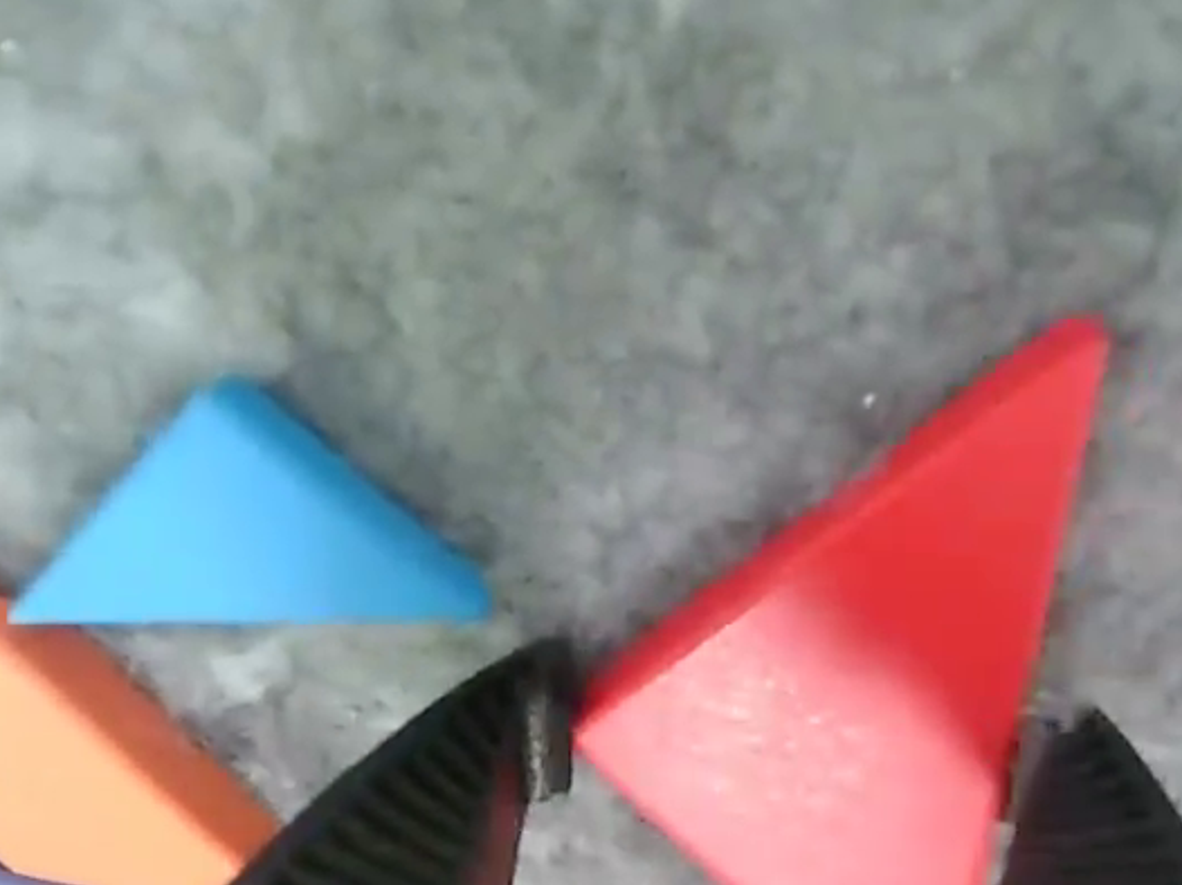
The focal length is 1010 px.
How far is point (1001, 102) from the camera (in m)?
0.087
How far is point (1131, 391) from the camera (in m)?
0.099
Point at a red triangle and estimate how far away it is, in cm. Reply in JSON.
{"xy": [859, 697], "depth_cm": 10.6}
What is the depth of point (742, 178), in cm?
9.1
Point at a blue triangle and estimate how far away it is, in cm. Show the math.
Position in the image: (248, 528)
Edge pixels: (249, 382), (249, 623)
Size in pixels = 623 - 382 = 241 px
True size ≈ 2.4 cm
Distance = focal length × true size / size in pixels = 1010 × 2.4 / 241 = 10.1 cm
